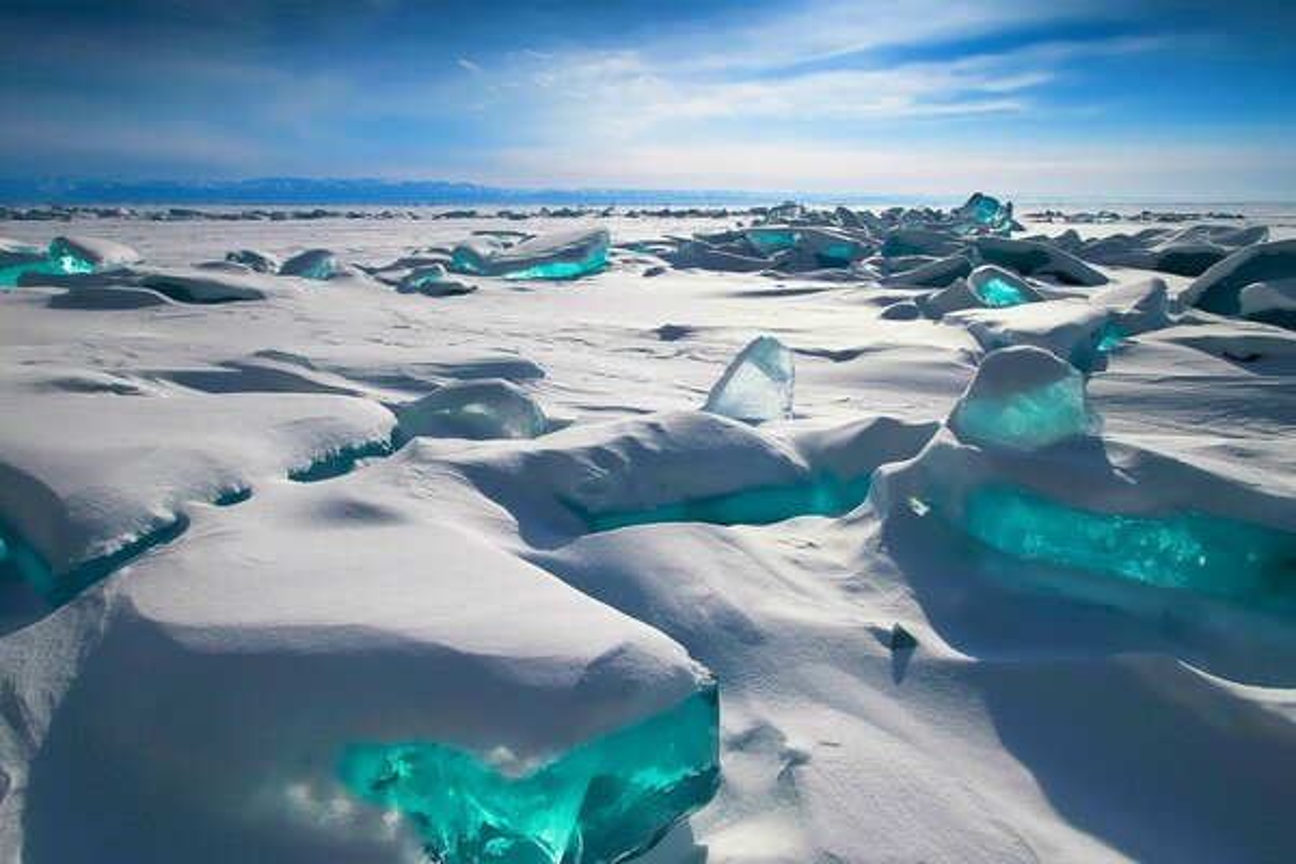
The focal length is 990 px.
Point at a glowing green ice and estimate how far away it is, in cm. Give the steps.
Position in the image: (748, 506)
Endpoints: (588, 523), (867, 493)
Apparent size = √((867 - 588)² + (523 - 493)²) = 281 px
True size ≈ 98.6 cm
Distance = focal length · true size / apparent size = 990 · 98.6 / 281 = 347.4 cm
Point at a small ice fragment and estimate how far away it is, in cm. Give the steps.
Position in the image: (1022, 402)
Endpoints: (951, 413), (1087, 396)
Apparent size = √((1087 - 951)² + (413 - 396)²) = 137 px
True size ≈ 45.1 cm
Distance = focal length · true size / apparent size = 990 · 45.1 / 137 = 325.9 cm
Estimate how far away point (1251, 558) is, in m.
2.860
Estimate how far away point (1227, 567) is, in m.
2.881
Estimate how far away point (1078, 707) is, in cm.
255.1
